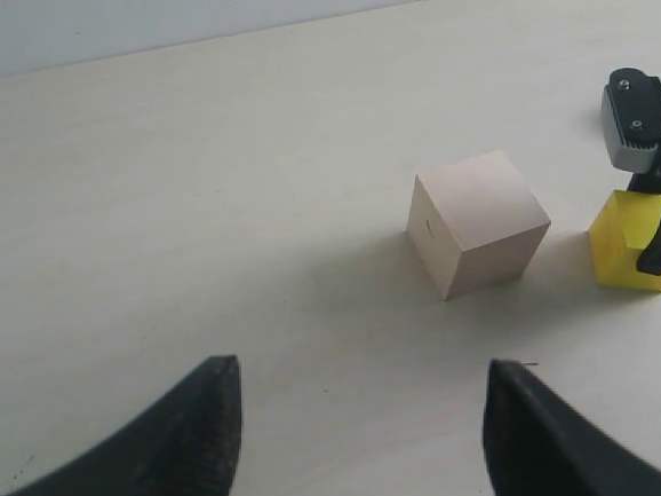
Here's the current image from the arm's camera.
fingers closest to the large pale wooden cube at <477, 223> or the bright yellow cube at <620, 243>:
the large pale wooden cube
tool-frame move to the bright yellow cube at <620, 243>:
right by 20.5 cm; down by 8.3 cm; forward by 32.8 cm
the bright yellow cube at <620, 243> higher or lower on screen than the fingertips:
higher
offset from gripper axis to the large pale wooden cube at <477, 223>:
right by 8.5 cm; down by 5.9 cm
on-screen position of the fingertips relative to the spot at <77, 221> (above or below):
below
